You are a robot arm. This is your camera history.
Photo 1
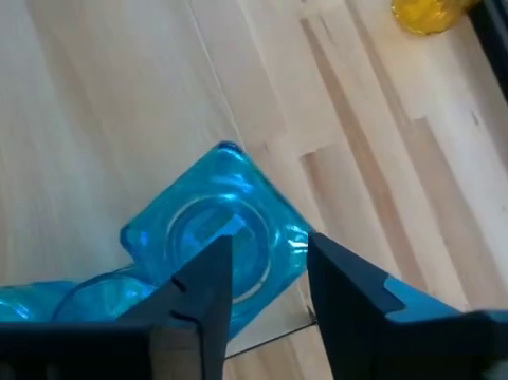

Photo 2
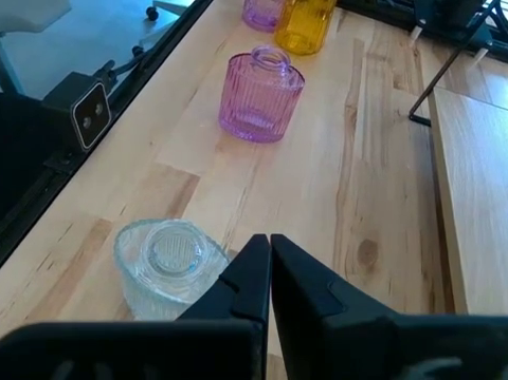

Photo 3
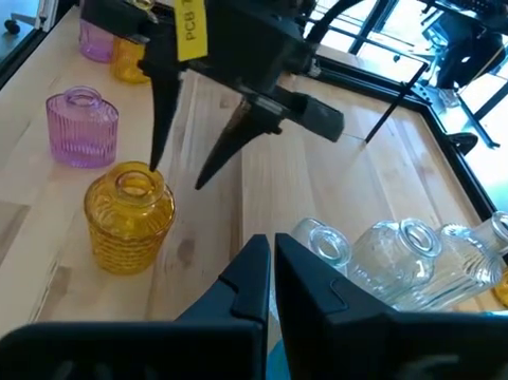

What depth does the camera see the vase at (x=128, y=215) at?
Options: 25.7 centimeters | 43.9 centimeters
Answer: 25.7 centimeters
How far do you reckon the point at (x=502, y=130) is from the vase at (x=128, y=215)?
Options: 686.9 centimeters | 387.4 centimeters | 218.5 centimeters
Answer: 387.4 centimeters
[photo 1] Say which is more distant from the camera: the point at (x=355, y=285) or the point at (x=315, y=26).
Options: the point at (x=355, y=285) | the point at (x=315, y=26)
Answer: the point at (x=315, y=26)
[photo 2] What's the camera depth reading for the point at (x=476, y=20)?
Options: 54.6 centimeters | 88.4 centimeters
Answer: 54.6 centimeters
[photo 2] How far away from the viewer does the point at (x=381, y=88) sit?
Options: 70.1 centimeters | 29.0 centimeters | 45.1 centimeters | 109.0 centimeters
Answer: 45.1 centimeters
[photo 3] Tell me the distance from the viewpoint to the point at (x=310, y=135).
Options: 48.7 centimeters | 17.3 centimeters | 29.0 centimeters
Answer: 48.7 centimeters
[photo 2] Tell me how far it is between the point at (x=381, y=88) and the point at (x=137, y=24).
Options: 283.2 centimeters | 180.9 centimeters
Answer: 180.9 centimeters
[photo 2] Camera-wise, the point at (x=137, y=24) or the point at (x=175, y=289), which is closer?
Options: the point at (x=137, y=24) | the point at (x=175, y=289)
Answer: the point at (x=175, y=289)
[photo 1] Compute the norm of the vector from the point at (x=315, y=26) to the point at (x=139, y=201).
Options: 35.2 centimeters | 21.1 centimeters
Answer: 21.1 centimeters
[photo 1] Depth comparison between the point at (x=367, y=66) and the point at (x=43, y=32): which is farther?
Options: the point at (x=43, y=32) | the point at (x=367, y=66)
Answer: the point at (x=367, y=66)
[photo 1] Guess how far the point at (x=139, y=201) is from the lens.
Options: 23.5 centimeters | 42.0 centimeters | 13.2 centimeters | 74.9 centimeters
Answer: 23.5 centimeters
